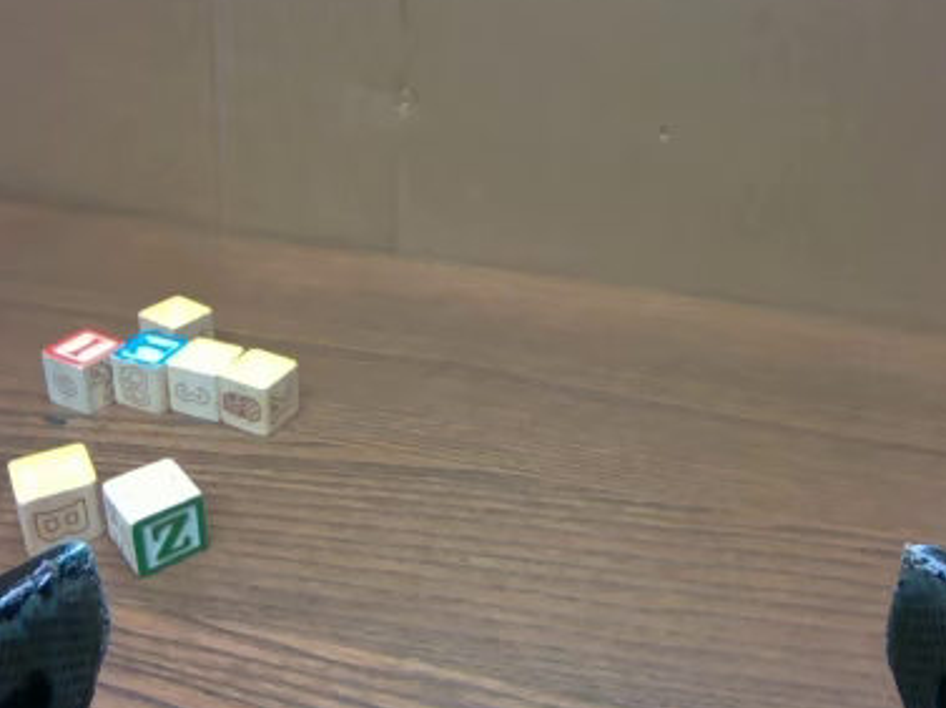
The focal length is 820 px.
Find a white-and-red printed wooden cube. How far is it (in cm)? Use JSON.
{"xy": [79, 370], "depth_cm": 41.5}
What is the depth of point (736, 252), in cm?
60.5
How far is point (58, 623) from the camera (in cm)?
8.6
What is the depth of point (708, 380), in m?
0.51
